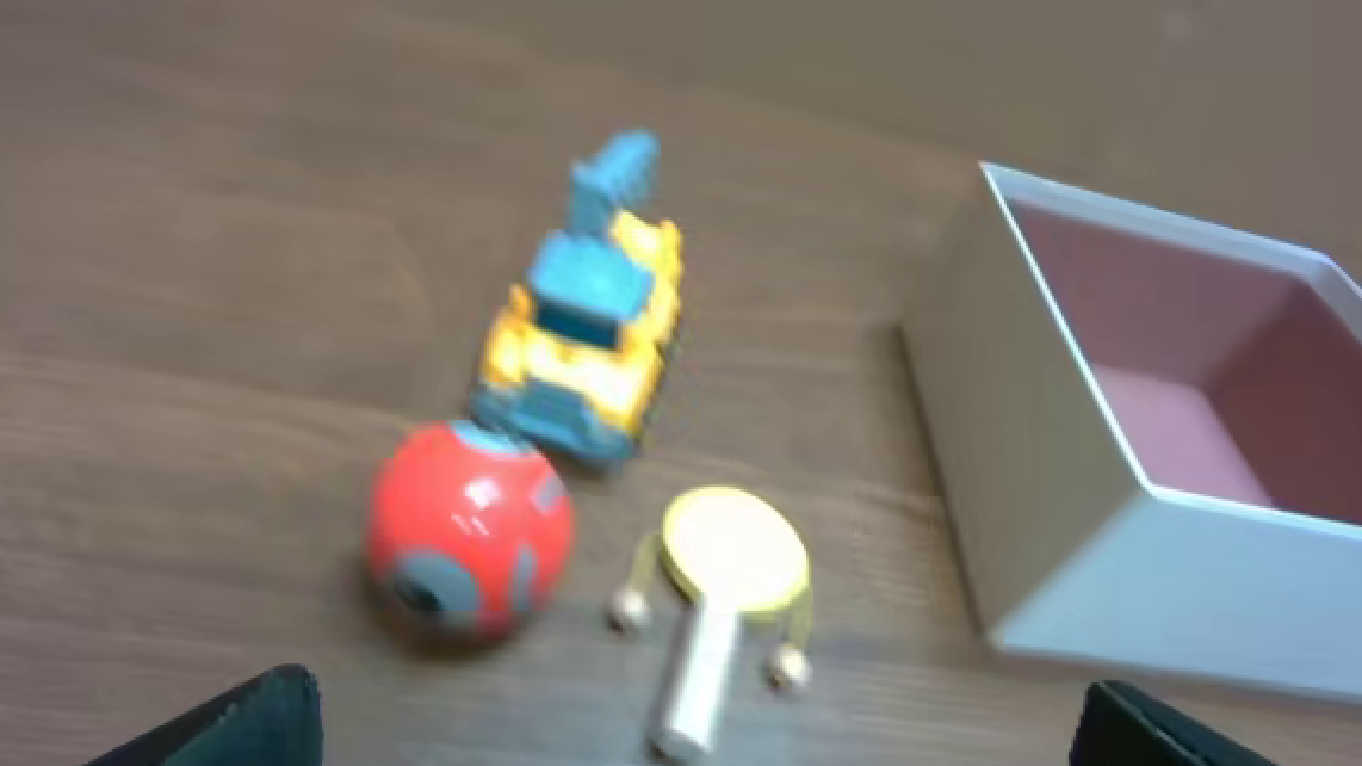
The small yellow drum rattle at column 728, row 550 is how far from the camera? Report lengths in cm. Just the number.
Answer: 26.9
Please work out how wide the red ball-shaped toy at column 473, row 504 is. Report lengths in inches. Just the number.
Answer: 2.1
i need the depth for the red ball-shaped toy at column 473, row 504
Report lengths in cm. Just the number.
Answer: 20.1
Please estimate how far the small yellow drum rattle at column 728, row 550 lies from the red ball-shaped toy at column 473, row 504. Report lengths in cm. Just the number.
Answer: 9.9
